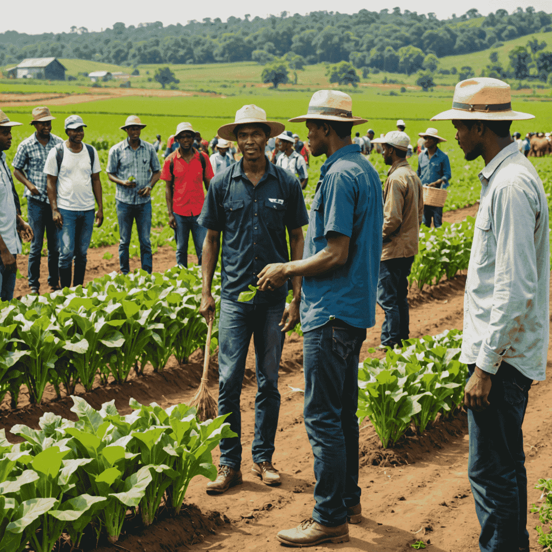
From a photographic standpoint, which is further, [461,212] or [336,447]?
[461,212]

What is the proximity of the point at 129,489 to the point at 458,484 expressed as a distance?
7.49 feet

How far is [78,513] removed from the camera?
2.83 meters

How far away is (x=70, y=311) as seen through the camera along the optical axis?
5.28 m

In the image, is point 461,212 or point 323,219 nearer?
point 323,219

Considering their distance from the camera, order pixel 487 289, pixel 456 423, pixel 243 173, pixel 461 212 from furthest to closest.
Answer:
pixel 461 212, pixel 456 423, pixel 243 173, pixel 487 289

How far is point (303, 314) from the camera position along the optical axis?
11.1 ft

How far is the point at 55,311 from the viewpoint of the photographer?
5.44 meters

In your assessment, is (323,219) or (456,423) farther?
(456,423)

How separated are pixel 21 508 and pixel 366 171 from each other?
2381mm

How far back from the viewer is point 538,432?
4930 mm

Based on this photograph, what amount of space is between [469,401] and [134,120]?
7.22 m

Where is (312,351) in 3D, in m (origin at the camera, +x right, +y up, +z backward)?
(0.20, -0.41, -3.27)

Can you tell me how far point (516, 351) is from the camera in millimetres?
2639

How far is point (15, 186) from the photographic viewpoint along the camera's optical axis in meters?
19.2

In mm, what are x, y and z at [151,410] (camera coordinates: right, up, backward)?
(-771, -834, -3740)

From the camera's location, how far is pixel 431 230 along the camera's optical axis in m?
9.72

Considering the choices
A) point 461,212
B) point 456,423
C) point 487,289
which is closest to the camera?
point 487,289

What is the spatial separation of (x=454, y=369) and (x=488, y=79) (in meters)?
2.64

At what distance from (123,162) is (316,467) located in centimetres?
653

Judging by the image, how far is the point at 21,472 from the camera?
9.85 ft

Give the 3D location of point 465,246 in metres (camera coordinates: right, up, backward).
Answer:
(3.09, 0.48, -9.84)

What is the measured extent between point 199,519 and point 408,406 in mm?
1751
